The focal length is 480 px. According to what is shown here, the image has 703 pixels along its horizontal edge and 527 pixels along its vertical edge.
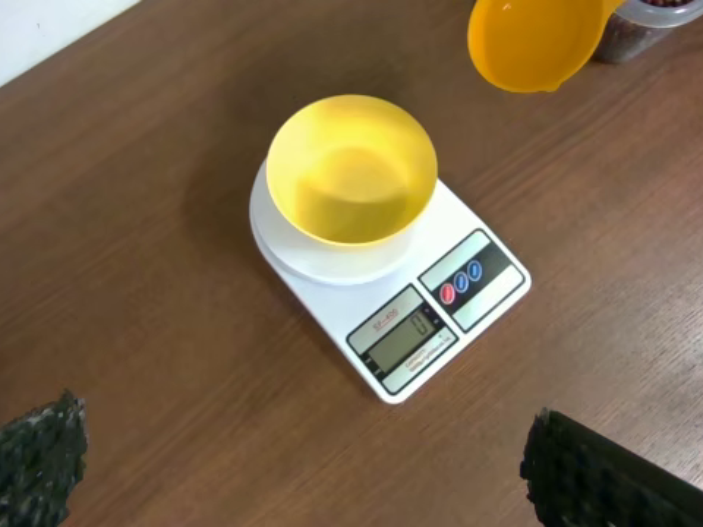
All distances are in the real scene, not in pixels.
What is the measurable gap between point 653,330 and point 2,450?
0.433 metres

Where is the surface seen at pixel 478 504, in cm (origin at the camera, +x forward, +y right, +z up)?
(34.5, 9.0, -17.2)

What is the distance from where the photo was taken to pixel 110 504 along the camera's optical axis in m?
0.337

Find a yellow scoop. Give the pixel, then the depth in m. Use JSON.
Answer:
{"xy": [532, 41], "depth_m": 0.259}

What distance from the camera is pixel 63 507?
0.277 feet

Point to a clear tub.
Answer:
(636,34)

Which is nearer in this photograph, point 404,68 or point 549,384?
point 549,384

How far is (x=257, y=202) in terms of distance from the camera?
0.380m

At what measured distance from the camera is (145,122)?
447 millimetres

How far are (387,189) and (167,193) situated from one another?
0.201m

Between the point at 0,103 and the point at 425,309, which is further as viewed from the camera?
the point at 0,103

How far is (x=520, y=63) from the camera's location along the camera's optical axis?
0.263m

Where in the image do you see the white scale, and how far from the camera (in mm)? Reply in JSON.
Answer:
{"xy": [451, 316], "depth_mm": 371}

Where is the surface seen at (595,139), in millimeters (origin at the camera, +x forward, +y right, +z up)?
(446, 219, 112)

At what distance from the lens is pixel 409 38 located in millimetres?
483

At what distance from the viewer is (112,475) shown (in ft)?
1.126

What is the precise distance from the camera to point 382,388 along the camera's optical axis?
35.4cm

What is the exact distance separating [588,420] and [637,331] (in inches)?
3.28

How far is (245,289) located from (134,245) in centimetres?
11.0

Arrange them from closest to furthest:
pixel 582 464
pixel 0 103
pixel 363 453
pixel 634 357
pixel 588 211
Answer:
pixel 582 464 < pixel 363 453 < pixel 634 357 < pixel 588 211 < pixel 0 103

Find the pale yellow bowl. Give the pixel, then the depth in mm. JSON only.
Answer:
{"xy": [353, 167], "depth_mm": 384}
